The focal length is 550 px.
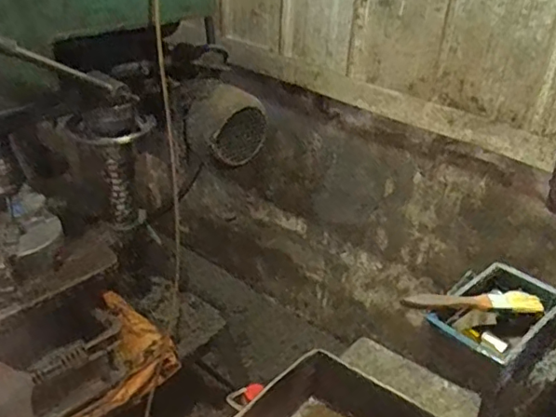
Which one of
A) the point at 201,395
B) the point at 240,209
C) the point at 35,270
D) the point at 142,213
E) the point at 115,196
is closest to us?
the point at 35,270

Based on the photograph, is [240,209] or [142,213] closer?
[142,213]

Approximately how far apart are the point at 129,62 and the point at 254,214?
3.382 feet

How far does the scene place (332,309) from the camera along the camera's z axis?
1918 millimetres

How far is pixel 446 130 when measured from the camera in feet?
4.407

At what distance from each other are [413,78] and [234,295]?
117.9cm

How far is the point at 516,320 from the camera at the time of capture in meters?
0.629

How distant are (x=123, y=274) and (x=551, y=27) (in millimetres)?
1090

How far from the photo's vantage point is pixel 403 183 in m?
1.548

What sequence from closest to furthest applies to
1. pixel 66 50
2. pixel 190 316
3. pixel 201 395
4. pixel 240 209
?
pixel 66 50, pixel 190 316, pixel 201 395, pixel 240 209

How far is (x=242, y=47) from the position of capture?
1727mm

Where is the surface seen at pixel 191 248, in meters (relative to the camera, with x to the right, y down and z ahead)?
(-0.346, 0.163, 2.248)

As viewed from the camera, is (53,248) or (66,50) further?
(53,248)

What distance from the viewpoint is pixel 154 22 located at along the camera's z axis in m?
1.073

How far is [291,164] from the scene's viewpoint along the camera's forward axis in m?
1.824

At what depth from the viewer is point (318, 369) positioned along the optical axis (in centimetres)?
100.1

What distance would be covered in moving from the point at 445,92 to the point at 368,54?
0.237 meters

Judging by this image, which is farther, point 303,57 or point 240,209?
point 240,209

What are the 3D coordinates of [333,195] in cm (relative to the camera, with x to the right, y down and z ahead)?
(18.1, -4.4, 178.2)

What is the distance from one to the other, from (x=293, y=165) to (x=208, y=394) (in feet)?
2.529

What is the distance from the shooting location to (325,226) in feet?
5.992

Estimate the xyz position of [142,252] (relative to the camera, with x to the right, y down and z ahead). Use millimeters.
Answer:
(-326, 107, 1366)

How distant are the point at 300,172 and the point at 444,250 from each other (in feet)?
1.785
